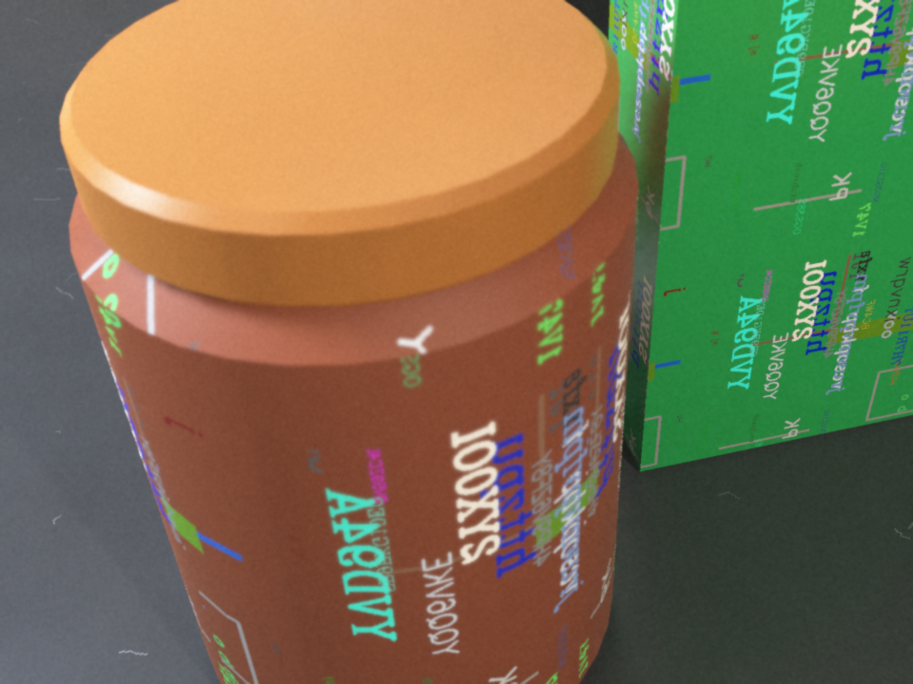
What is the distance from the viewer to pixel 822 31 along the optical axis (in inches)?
8.02

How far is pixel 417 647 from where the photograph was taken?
0.606 ft

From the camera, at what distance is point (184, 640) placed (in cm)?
24.2

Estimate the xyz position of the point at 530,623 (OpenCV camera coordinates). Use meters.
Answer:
(0.013, 0.049, 0.193)

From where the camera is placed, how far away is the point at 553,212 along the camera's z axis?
0.483ft

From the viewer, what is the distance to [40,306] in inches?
13.22

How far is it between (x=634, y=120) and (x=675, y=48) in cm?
2.9

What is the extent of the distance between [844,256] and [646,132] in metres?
0.055

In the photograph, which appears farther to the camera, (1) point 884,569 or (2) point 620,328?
(1) point 884,569

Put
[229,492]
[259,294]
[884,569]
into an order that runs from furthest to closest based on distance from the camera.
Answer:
1. [884,569]
2. [229,492]
3. [259,294]

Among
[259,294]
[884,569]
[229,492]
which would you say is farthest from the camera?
[884,569]

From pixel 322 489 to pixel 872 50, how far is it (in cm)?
13.3

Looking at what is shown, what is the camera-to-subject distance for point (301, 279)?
13.9cm

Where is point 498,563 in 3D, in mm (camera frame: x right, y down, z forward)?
(7, 36, 178)

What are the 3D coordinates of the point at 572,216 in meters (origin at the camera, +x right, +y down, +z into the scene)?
(0.016, -0.017, 0.151)

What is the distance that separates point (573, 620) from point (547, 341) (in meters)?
0.073

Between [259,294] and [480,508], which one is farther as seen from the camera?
[480,508]

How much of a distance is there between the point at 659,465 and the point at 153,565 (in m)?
0.123

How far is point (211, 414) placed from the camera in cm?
15.5

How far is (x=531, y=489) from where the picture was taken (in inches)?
6.74

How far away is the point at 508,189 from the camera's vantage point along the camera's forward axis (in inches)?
5.48

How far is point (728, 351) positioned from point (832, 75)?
68mm

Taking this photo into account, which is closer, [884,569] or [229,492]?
[229,492]
